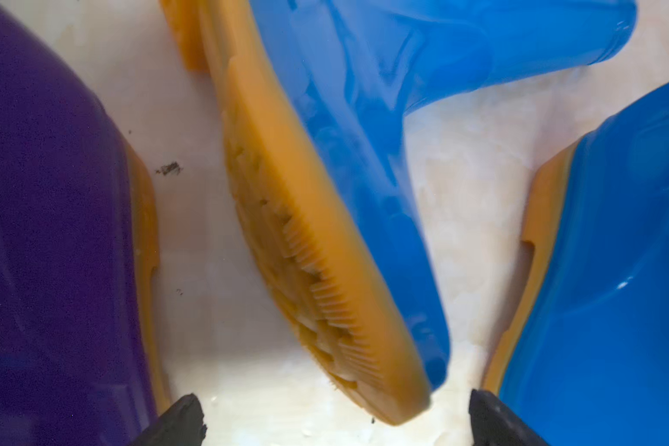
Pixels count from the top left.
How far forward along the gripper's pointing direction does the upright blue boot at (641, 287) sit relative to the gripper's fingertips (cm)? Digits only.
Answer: 4.5
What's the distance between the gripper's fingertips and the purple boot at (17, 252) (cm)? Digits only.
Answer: 9.7
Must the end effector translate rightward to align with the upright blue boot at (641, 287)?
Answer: yep
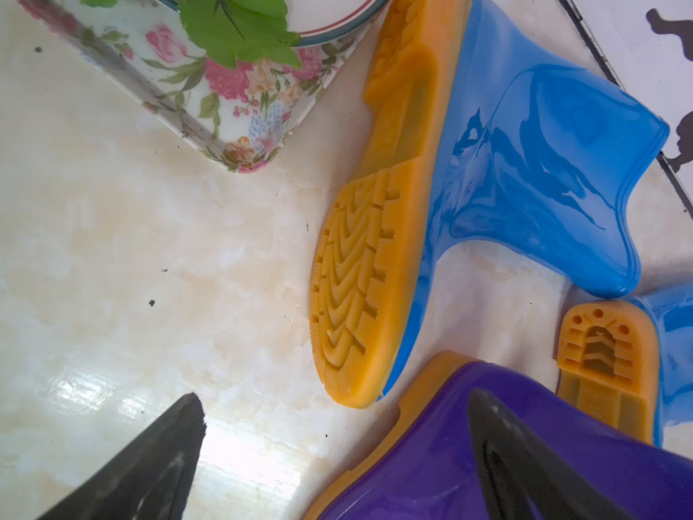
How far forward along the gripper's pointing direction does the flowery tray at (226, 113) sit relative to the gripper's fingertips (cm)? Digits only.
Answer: 12.7
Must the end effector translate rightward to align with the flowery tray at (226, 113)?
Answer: nope
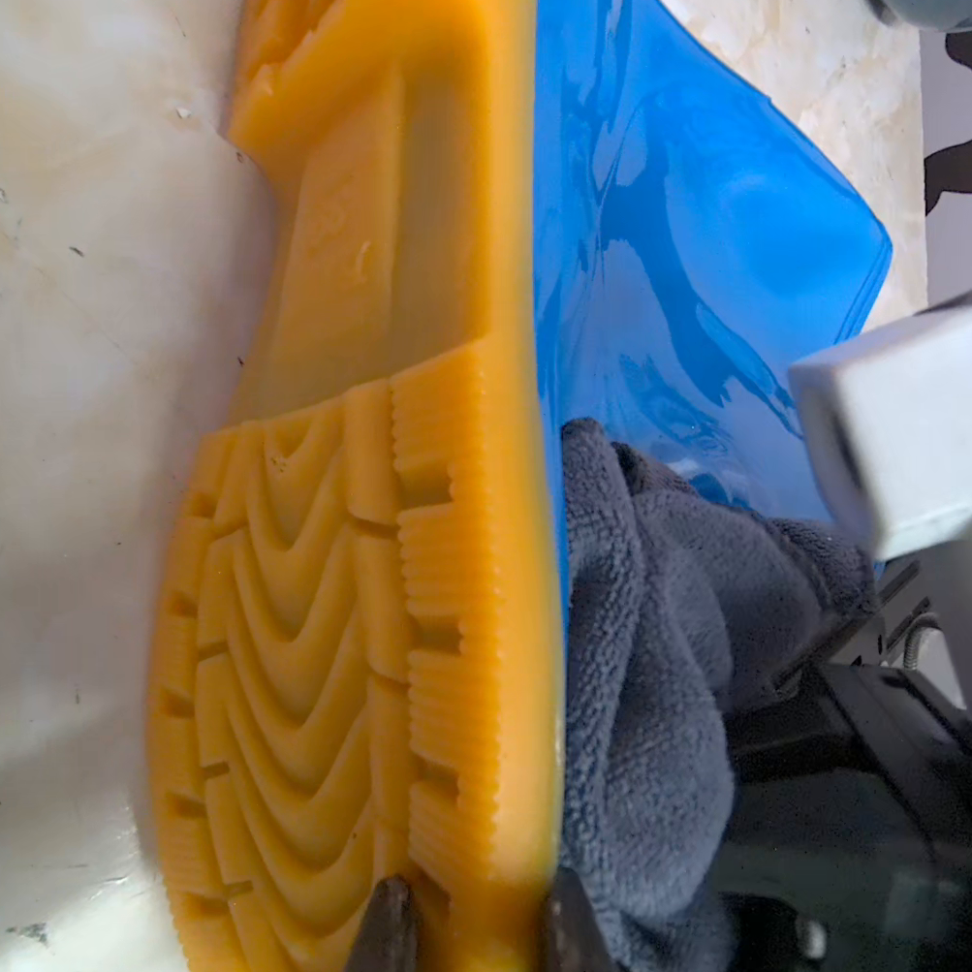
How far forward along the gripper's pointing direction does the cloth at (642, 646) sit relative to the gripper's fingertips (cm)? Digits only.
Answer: 2.7
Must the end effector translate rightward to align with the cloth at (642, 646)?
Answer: yep
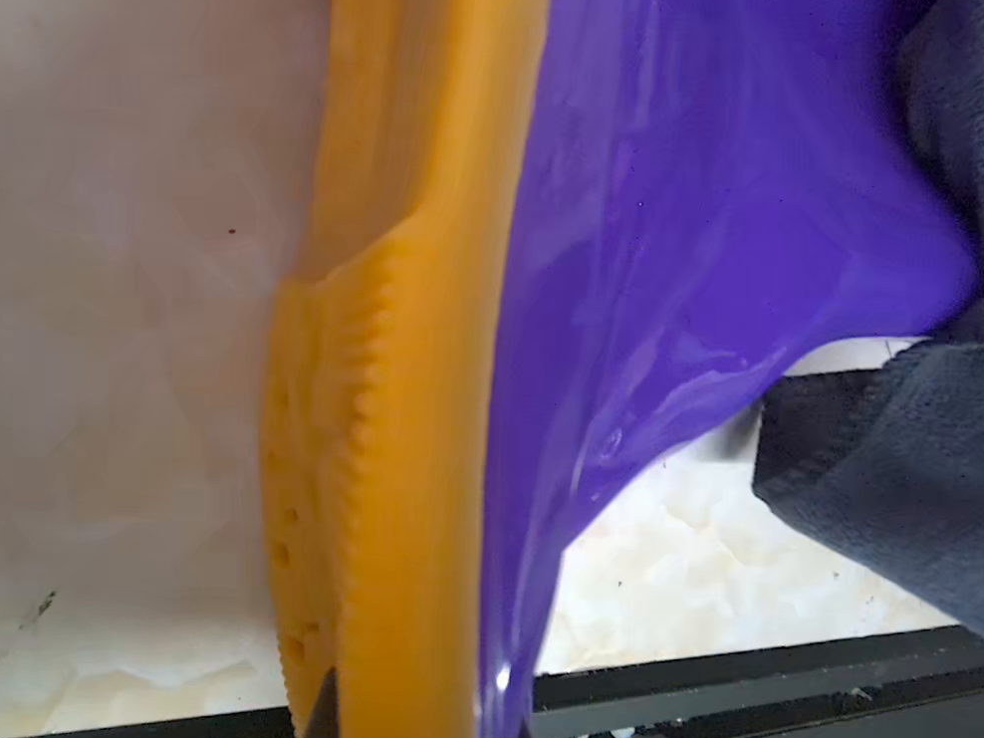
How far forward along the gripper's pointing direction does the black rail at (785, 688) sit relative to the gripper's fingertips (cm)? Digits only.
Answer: 7.4
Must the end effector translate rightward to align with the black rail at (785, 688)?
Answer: yep
